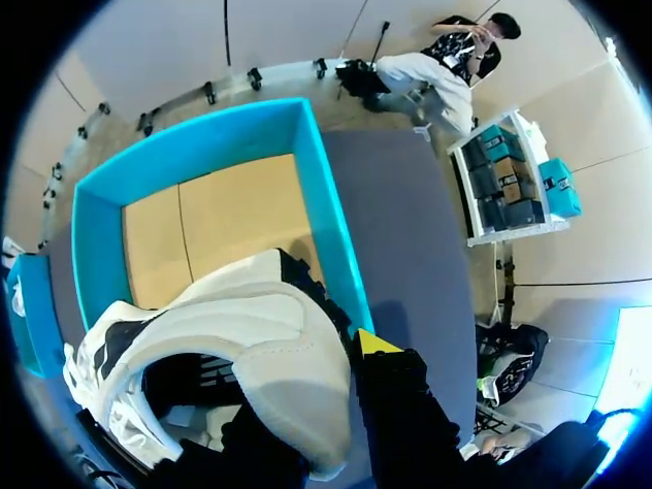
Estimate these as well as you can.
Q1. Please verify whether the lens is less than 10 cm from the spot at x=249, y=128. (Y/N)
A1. N

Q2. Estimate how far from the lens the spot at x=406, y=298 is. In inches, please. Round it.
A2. 15

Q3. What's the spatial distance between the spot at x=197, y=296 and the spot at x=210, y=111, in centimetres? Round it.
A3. 151

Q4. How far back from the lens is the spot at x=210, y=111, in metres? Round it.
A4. 1.08

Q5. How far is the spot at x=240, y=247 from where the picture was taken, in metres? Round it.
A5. 0.32

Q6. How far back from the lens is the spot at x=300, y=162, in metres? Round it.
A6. 0.31

